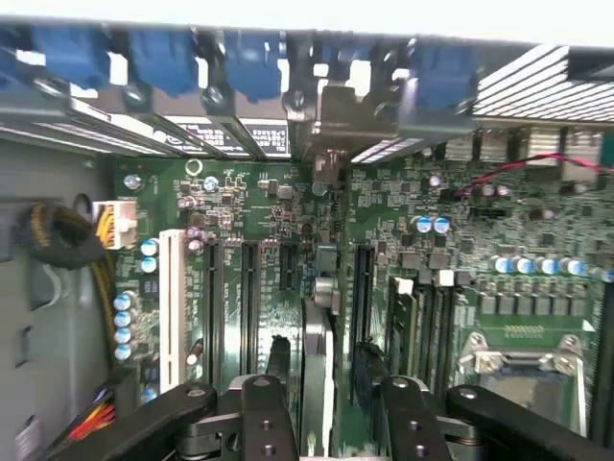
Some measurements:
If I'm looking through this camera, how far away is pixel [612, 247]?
Approximately 21.2 cm.
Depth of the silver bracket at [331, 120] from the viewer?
Approximately 9.5 cm.
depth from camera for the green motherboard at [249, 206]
Approximately 20.5 cm.
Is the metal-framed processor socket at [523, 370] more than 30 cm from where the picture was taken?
No.
